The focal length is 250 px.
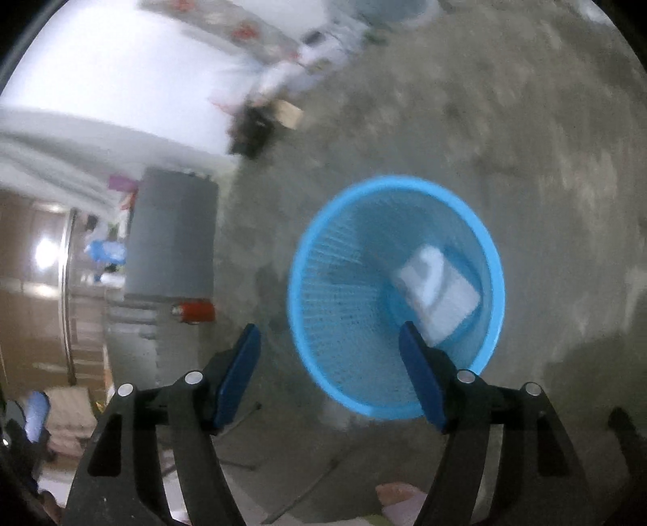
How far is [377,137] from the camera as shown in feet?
1.615

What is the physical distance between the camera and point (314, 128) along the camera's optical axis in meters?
0.653

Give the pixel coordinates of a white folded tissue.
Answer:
(438, 293)

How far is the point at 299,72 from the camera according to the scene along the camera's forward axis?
654mm

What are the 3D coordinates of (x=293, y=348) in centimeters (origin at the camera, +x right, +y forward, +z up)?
(-9.5, 61.0, -21.5)

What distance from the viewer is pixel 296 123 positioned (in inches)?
28.53

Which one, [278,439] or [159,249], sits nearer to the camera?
[278,439]

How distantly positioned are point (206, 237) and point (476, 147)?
1061 mm

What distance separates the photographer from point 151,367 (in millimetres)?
1872

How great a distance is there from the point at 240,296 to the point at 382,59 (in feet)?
2.858

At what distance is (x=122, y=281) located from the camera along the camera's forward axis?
71.7 centimetres

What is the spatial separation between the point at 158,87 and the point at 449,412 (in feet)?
4.281

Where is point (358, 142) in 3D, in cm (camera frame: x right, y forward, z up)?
(6.6, 52.8, 28.3)

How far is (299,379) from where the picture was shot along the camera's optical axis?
0.582 metres

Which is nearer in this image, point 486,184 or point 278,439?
point 486,184

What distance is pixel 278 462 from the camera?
58.5 centimetres

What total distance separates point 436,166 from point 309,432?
2.206ft

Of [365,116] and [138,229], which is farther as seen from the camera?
[138,229]

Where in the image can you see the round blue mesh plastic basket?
[495,259]
